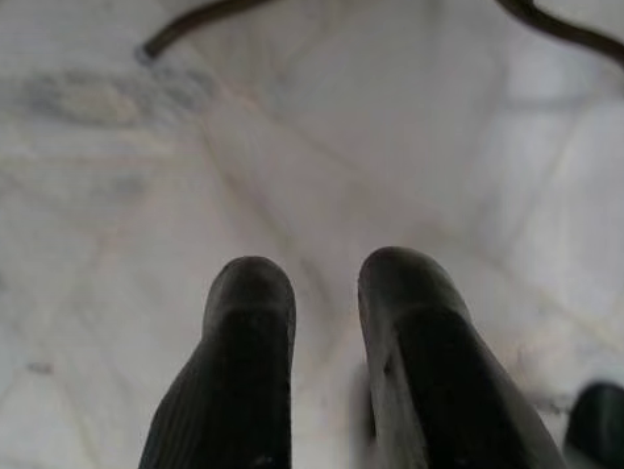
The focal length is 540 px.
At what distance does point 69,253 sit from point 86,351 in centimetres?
12.8

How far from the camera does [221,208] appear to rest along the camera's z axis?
0.678 m

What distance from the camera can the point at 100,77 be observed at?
0.717 meters

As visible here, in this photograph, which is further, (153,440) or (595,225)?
(595,225)

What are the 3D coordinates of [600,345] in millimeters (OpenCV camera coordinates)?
(348, 135, 650)

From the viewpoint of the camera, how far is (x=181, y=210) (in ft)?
2.227

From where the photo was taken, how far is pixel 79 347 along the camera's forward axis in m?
0.663

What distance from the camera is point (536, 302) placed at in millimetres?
659

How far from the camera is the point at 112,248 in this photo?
67.6 cm

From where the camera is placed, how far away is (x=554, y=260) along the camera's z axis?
0.665m

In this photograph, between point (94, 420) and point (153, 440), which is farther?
point (94, 420)

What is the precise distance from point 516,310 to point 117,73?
1.968 feet

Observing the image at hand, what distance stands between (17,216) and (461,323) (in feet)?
2.422

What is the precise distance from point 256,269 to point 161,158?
0.632m

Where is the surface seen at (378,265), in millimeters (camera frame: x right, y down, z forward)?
(12, 6, 100)

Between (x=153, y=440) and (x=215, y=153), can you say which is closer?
(x=153, y=440)

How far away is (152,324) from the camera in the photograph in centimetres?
66.4

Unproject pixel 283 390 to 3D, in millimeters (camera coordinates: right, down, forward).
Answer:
(-4, 21, 70)

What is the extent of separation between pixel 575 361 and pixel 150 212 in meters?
0.557

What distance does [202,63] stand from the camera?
70.6cm

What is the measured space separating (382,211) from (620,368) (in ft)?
1.119
